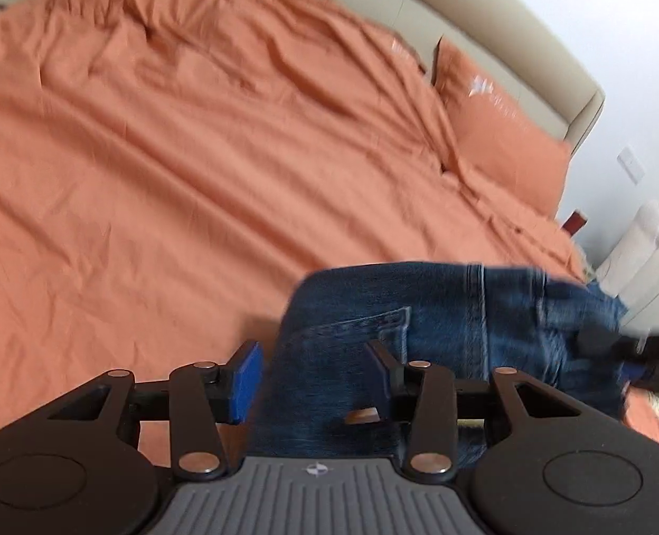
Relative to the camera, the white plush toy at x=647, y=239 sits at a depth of 57.1 inches.
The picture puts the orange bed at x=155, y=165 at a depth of 14.2 inches.
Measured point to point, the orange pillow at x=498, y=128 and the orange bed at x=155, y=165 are 40.8 inches apart.
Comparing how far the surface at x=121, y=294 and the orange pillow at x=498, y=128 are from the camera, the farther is the orange pillow at x=498, y=128.
